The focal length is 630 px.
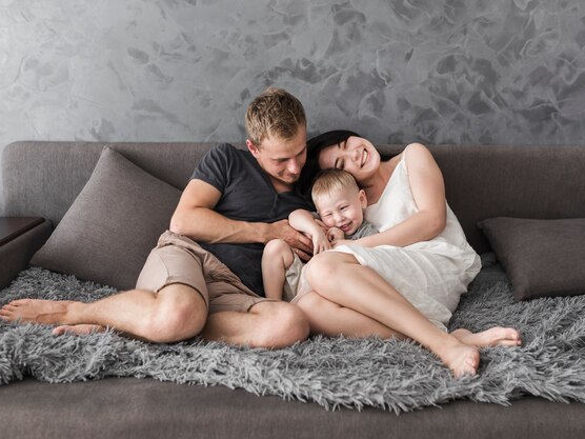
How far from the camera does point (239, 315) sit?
1.74 m

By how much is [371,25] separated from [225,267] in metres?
1.18

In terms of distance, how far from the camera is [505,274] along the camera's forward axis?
2.25 metres

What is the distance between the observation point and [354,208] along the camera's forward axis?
207 centimetres

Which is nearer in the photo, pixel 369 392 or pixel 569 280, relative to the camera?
pixel 369 392

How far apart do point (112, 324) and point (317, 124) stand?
1253 millimetres

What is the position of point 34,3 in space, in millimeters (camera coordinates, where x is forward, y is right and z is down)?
(2504, -1021, -853)

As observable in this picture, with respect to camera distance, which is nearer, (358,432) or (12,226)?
(358,432)

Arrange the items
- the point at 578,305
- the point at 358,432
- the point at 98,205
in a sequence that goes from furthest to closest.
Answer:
the point at 98,205, the point at 578,305, the point at 358,432

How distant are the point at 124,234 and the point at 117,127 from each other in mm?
596

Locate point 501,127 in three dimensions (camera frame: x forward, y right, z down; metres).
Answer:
(2.57, 0.86, -0.38)

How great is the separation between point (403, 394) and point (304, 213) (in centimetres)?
83

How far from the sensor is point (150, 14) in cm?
250

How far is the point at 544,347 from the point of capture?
1583 mm

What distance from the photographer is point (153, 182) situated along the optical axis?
7.69 feet

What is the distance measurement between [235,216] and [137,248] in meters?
0.37

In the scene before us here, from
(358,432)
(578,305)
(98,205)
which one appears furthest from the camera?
(98,205)

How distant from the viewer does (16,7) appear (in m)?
2.51

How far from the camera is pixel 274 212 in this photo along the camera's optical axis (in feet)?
7.04

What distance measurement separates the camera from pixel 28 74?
2563 mm

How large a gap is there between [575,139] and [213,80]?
1512mm

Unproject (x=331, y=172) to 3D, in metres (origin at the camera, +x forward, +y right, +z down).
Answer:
(2.09, 0.13, -0.16)

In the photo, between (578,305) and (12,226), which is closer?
(578,305)
